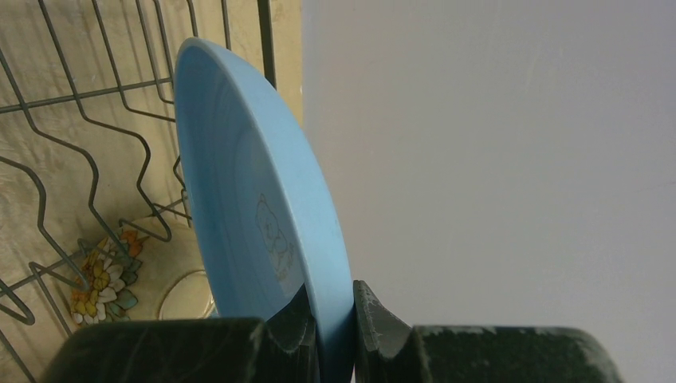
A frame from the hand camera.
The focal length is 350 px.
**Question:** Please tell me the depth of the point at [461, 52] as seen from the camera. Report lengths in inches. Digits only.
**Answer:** 15.3

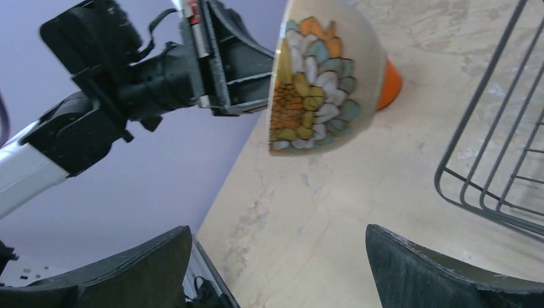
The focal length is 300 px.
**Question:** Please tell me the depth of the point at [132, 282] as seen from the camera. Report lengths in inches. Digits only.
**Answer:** 3.4

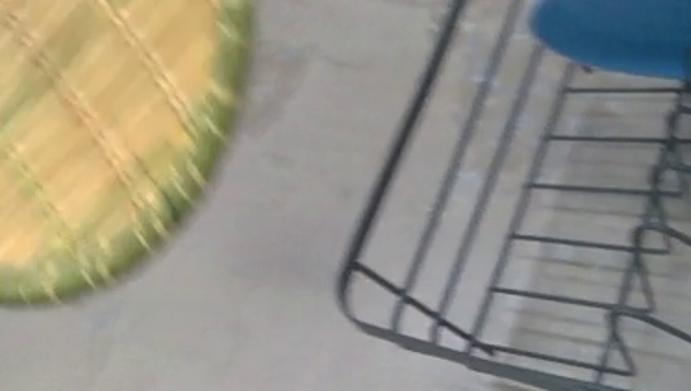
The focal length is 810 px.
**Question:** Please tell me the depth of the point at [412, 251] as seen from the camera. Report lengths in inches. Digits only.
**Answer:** 17.7

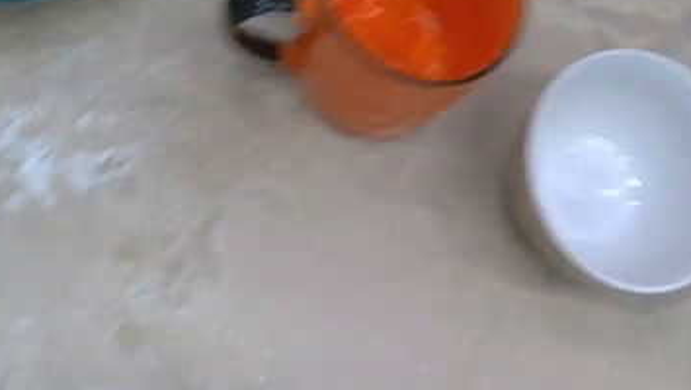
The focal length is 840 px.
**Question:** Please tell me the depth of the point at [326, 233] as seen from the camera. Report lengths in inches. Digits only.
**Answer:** 16.0

